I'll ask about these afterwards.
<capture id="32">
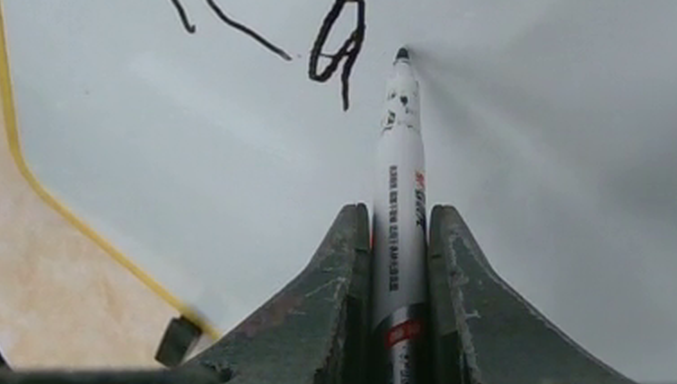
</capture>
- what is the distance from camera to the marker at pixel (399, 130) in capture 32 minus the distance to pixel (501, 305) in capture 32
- 71 millimetres
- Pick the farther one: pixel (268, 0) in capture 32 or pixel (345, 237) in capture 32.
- pixel (268, 0) in capture 32
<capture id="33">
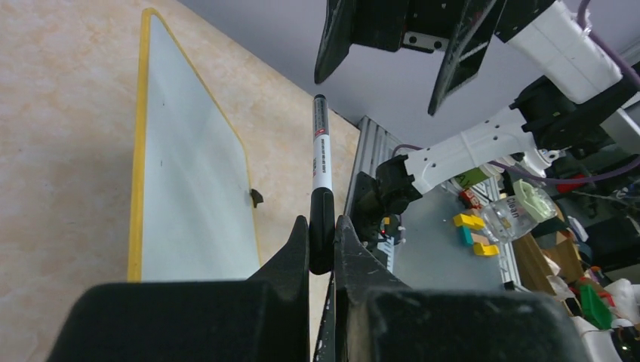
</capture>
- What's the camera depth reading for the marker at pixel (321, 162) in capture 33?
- 173 millimetres
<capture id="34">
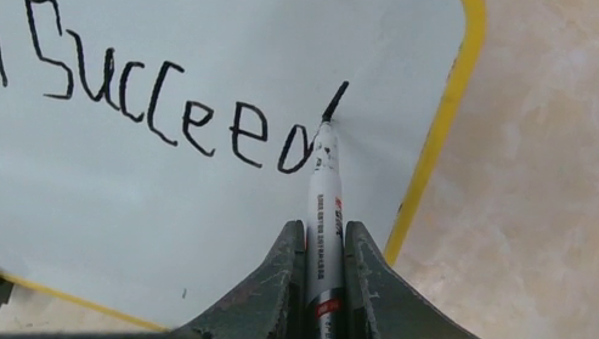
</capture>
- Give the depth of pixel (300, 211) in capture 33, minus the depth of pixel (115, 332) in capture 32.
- 185 millimetres
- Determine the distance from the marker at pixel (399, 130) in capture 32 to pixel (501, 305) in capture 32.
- 76 millimetres
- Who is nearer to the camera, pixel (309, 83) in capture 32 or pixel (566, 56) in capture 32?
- pixel (566, 56) in capture 32
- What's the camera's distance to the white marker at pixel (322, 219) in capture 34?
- 133 millimetres
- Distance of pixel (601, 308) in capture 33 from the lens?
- 2296 millimetres
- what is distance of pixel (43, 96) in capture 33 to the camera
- 439 millimetres
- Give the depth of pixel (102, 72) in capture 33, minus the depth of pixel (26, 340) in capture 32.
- 85 millimetres
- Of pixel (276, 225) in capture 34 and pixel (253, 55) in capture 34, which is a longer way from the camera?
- pixel (276, 225) in capture 34
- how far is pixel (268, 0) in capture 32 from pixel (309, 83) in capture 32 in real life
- 27 millimetres
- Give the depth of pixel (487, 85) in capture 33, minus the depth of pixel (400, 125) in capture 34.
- 599 millimetres
